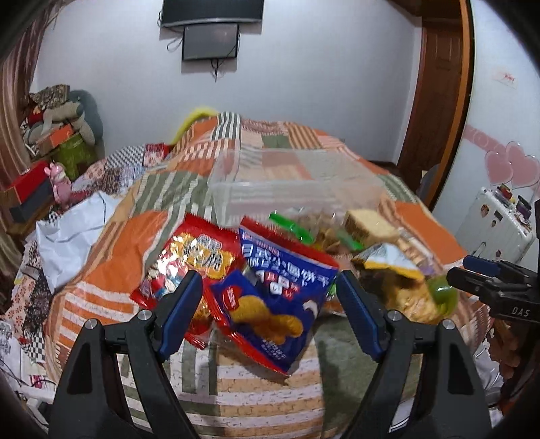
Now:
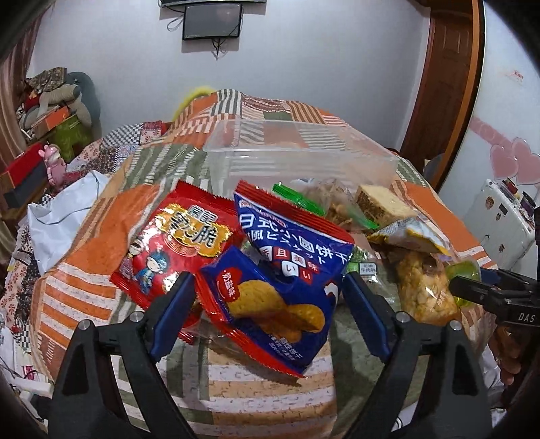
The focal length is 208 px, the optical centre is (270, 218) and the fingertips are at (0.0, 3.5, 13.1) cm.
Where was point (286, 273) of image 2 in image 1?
[272, 291]
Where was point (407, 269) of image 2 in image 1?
[387, 284]
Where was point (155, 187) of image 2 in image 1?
[163, 214]
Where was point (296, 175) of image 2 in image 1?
[290, 201]
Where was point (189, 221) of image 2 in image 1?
[199, 249]
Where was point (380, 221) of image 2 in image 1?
[365, 242]
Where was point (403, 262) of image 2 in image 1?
[384, 278]
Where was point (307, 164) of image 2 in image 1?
[301, 190]
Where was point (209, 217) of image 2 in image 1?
[215, 245]
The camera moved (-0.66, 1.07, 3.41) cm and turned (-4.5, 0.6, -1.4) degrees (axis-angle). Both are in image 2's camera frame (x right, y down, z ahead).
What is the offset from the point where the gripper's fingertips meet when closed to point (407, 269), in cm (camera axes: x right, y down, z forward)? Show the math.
Same point in image 1: (387, 284)
Lens distortion: too large to triangulate
Estimated depth ≈ 15.4 cm
Right of the camera ≈ 12.4 cm
Down from the camera ≈ 4.7 cm
From the fingertips = (right, down, depth) − fingertips = (12.4, 4.7, 15.4) − (0.0, 3.5, 13.1) = (12.4, 1.2, 2.3) cm
Would closing now pinch that exact spot? no
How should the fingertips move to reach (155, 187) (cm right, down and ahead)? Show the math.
Same point in image 1: (163, 214)
Lens distortion: too large to triangulate
Estimated depth ≈ 28.2 cm
Right of the camera ≈ -17.6 cm
Down from the camera ≈ -4.7 cm
From the fingertips = (right, down, depth) − fingertips = (-17.6, -4.7, 28.2) − (0.0, 3.5, 13.1) = (-17.6, -8.2, 15.1) cm
Would closing now pinch that exact spot? no
